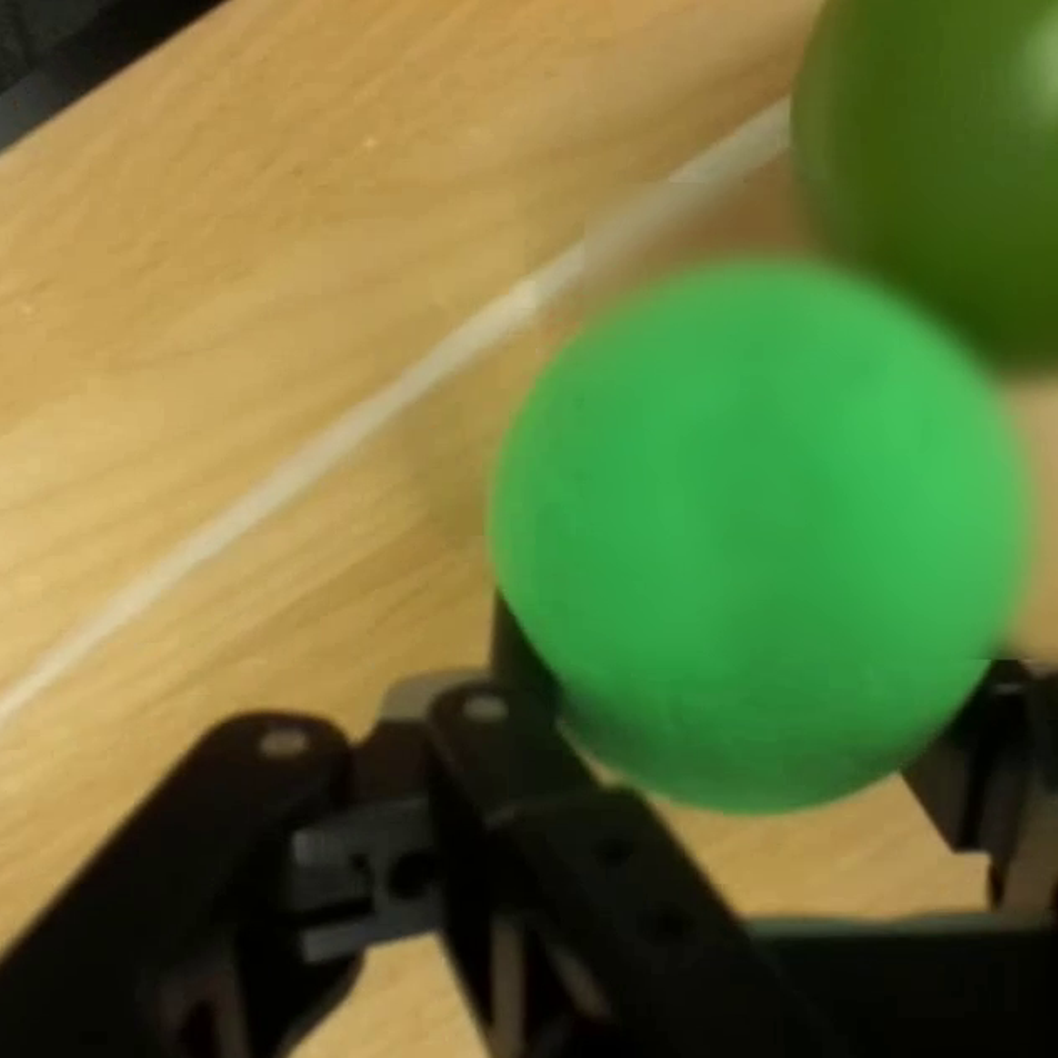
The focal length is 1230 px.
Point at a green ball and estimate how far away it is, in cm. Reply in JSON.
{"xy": [762, 479], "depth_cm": 12.6}
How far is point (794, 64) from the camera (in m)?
0.19
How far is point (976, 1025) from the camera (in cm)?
8.4
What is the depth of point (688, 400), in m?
0.13
